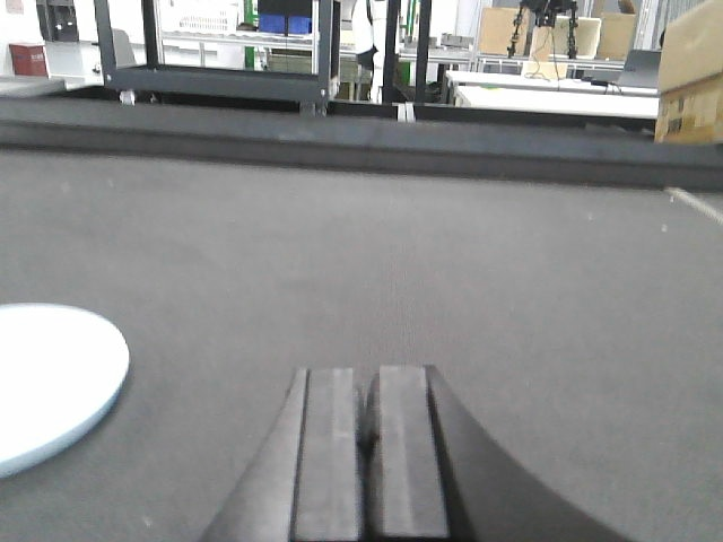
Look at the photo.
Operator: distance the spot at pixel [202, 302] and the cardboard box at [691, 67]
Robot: 106.1 centimetres.
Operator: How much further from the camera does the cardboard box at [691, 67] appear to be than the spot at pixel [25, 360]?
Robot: 67.7 centimetres.
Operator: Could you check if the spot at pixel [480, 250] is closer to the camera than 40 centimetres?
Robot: Nope.
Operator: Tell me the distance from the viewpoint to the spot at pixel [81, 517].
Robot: 30.3 centimetres.
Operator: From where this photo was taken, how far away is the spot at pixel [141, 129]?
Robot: 98.7 centimetres.
